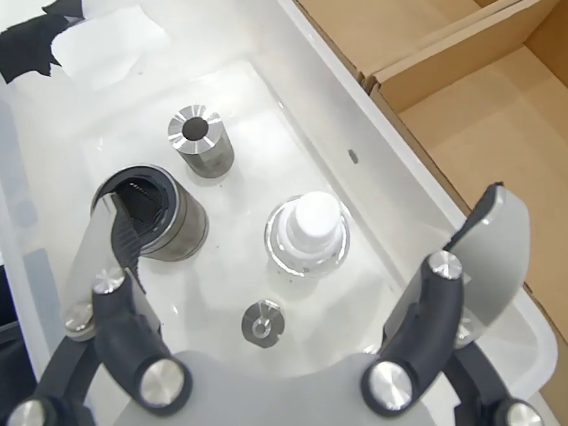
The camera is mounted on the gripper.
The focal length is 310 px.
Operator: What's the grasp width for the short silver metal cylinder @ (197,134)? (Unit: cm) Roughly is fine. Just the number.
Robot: 4
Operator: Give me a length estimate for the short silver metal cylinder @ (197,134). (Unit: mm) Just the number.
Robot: 57
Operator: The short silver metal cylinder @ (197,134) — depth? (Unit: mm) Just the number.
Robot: 206
